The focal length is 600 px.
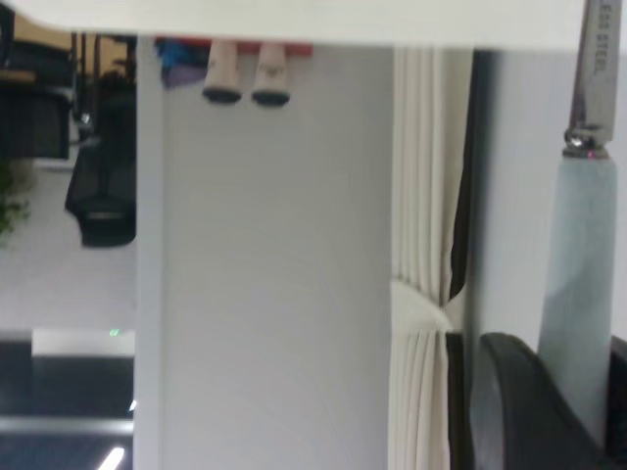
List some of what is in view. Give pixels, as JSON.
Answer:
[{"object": "handle", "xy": [580, 284]}]

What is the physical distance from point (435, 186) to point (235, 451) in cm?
96.0

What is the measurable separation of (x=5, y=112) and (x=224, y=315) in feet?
7.524

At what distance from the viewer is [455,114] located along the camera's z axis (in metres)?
1.454

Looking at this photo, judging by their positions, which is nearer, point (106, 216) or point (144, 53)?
point (144, 53)

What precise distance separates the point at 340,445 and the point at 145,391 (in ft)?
1.931

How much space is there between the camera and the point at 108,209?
129.40 inches

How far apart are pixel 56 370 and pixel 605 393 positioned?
4.097 m

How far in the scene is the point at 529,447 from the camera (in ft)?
0.280

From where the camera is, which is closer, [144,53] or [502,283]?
[502,283]

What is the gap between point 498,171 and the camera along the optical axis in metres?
1.320

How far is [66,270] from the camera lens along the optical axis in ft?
12.253

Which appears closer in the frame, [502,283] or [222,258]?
[502,283]

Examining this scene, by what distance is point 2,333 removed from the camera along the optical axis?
380.5 centimetres

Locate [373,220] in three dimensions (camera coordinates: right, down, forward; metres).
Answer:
(0.150, -0.060, 1.672)

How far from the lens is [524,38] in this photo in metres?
0.595

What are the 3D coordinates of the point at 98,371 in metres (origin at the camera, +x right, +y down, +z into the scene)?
(-1.363, 0.798, 3.723)

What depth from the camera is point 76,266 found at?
3.724 m
